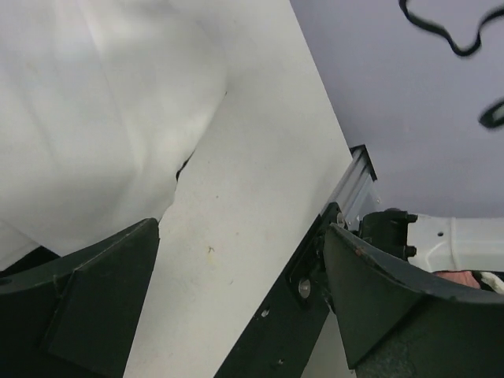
By how much should the gripper move forward to bring its tips level with the white cloth @ (113, 84), in centimeters?
Depth-wise, along the approach, the white cloth @ (113, 84) lies in front of the fingers by 10.4 cm.
Need to know: does aligning with the white cloth @ (113, 84) require a leftward move of the jaws?
yes
